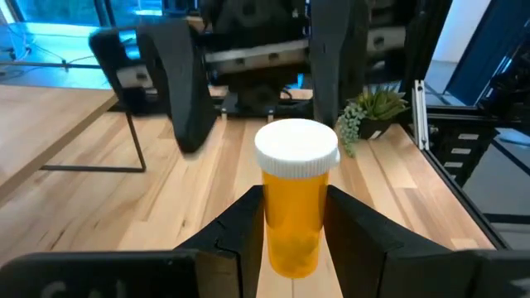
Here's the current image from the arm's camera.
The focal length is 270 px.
Which is farther away in this picture, the ribbed white cap seen at (296, 143) or the plant seen at (382, 103)?
Answer: The plant.
To pick up the ribbed white cap seen at (296, 143), how wide is it across in millimetres?
Answer: 25 mm.
Please determine how far apart the ribbed white cap seen at (296, 143) and the plant seen at (382, 103) are. [millimetres]
Answer: 491 mm.
